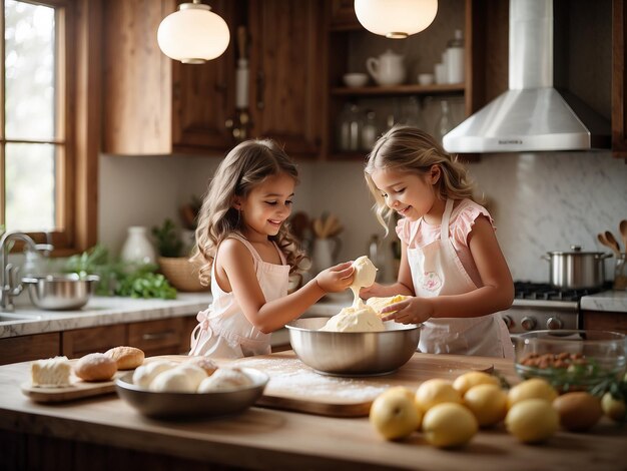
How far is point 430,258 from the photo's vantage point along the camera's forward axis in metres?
2.81

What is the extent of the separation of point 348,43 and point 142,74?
4.36 ft

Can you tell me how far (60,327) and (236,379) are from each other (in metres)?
1.76

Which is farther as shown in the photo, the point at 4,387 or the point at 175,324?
the point at 175,324

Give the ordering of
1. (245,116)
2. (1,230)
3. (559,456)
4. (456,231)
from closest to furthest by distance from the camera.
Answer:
1. (559,456)
2. (456,231)
3. (1,230)
4. (245,116)

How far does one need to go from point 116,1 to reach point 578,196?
2382 millimetres

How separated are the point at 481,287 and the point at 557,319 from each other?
3.88 ft

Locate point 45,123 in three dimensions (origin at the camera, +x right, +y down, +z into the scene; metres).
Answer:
(-1.23, -0.51, 4.19)

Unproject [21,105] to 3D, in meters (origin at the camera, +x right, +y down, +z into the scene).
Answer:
(-1.30, -0.58, 4.05)

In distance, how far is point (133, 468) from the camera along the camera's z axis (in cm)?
172

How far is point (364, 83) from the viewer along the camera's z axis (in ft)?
15.7

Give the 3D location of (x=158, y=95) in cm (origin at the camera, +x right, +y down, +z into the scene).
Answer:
(-69, -63, 409)

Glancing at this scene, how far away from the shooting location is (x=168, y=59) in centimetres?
404

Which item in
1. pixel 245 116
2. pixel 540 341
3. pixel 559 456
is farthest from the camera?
pixel 245 116

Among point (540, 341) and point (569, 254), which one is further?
point (569, 254)

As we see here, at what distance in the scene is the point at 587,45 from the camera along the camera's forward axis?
434 centimetres

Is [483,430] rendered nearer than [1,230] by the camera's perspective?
Yes

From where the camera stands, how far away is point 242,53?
4.39m

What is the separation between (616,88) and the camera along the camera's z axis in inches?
153

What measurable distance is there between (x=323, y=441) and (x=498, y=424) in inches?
13.9

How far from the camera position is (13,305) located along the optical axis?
372 centimetres

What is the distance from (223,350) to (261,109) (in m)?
2.06

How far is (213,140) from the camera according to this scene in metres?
4.27
